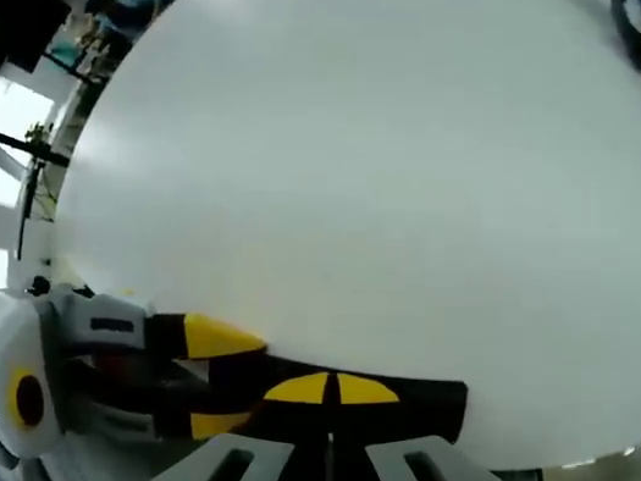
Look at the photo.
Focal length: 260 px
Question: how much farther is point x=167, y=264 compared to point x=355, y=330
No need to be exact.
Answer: Depth difference is 2 in.

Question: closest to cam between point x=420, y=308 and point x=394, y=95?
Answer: Point x=420, y=308.

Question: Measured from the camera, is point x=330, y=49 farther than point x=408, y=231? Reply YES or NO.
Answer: YES

